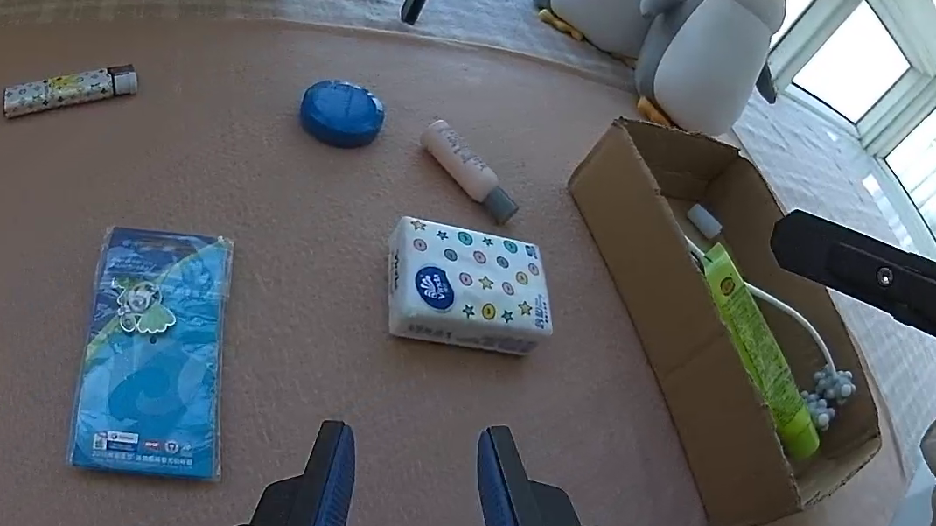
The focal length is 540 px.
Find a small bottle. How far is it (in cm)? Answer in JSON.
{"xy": [439, 139], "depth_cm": 31.0}
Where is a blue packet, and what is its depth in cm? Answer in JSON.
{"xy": [148, 388], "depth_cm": 18.8}
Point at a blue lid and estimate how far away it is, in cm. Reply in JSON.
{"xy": [342, 115], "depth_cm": 29.6}
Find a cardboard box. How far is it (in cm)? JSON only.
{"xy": [633, 190], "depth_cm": 29.7}
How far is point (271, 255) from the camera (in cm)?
24.6
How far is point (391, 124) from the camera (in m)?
0.33
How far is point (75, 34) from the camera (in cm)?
27.7
